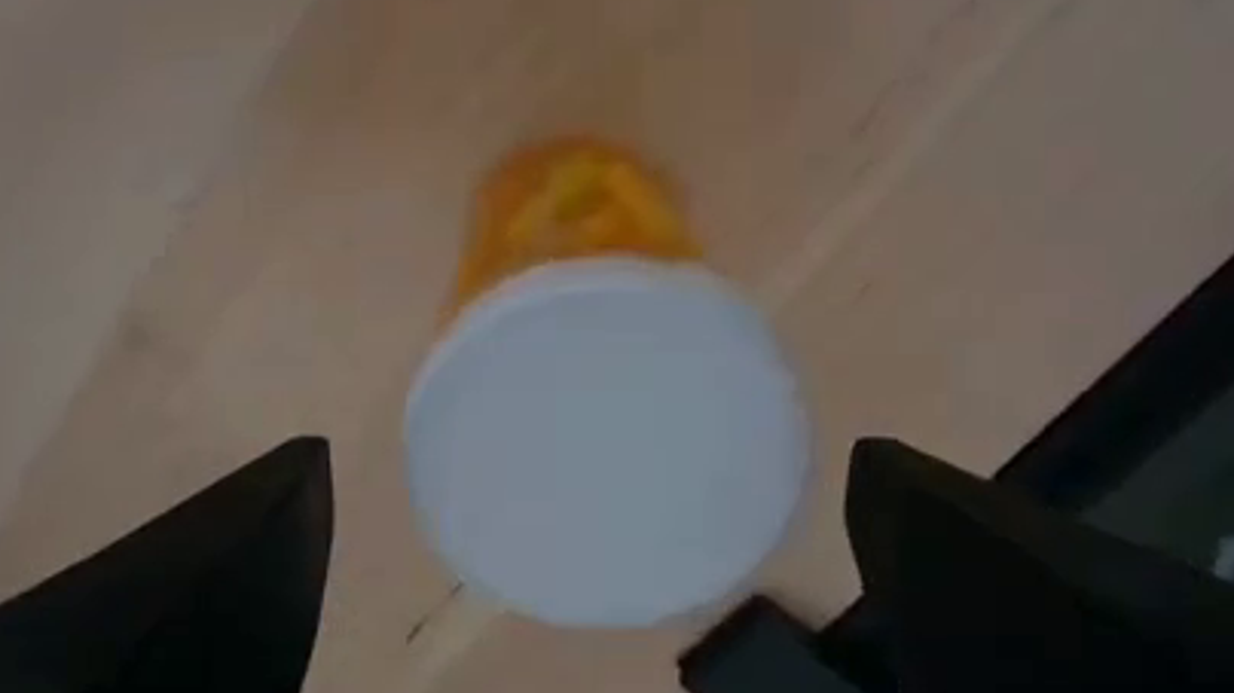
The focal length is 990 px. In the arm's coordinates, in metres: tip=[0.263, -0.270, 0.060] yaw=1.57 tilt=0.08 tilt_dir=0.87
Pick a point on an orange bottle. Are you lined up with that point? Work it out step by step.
Orange bottle: at (584, 410)
Spot straight below the gripper: (601, 475)
Error right in the image ≈ -0.002 m
Error up in the image ≈ 0.008 m
Image right, in the arm's axes = (cos(yaw), sin(yaw)) = (cos(1.57), sin(1.57)) = (0.001, 1.000)
Image up, in the arm's axes = (-sin(yaw), cos(yaw)) = (-1.000, 0.001)
Move = error right × image right + error up × image up = -0.002 × (0.001, 1.000) + 0.008 × (-1.000, 0.001) = (-0.008, -0.002) m
New position = tip + move = (0.263, -0.270) + (-0.008, -0.002) = (0.255, -0.272) m
Length of the move = √((-0.008)² + (-0.002)²) = 0.008 m
Lined up (within 0.02 m)? 0.008 < 0.02, so yes
